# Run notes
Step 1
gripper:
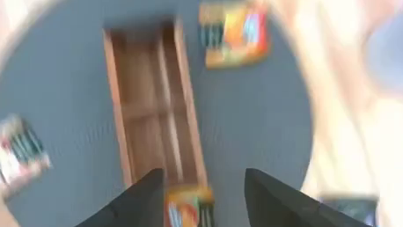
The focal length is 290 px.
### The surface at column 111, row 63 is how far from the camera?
28.2 centimetres

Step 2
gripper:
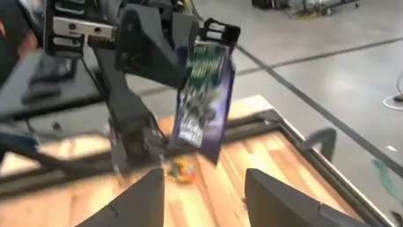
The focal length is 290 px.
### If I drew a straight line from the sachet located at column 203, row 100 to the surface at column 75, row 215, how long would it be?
50.2 centimetres

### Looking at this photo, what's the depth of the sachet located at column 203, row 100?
18.3 centimetres

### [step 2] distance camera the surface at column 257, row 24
442.2 centimetres

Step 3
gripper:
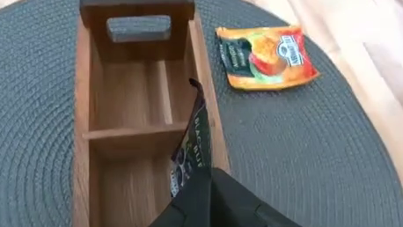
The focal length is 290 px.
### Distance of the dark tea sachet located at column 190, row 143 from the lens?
13.0 centimetres

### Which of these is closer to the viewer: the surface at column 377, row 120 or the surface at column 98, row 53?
The surface at column 98, row 53

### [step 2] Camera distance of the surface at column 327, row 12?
453.8 centimetres

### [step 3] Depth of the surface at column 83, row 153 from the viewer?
14.1 centimetres

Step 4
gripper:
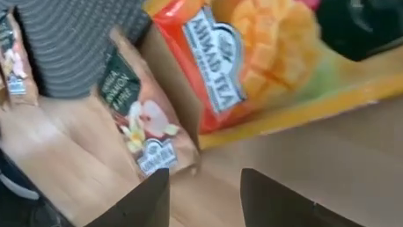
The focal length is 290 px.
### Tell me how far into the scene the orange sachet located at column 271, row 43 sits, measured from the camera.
8.0 centimetres

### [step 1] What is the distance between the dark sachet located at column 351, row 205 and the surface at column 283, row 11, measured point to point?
23.4 centimetres

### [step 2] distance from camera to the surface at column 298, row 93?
260.5 centimetres

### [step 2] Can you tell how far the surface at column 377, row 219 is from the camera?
49.1 centimetres

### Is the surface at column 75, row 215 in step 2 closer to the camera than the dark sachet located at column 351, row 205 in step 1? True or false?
False

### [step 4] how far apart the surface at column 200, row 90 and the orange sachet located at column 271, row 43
2.7 centimetres

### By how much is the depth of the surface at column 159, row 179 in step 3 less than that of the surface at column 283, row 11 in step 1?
16.9 centimetres

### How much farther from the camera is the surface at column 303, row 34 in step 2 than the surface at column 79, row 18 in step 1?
353.1 centimetres

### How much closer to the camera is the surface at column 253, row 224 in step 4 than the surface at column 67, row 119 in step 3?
10.7 centimetres

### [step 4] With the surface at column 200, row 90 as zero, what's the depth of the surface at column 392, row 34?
-2.7 centimetres

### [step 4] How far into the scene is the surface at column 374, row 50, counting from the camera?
7.0 centimetres

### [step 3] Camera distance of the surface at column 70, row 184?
17.7 centimetres

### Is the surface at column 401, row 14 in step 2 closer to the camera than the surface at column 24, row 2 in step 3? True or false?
False

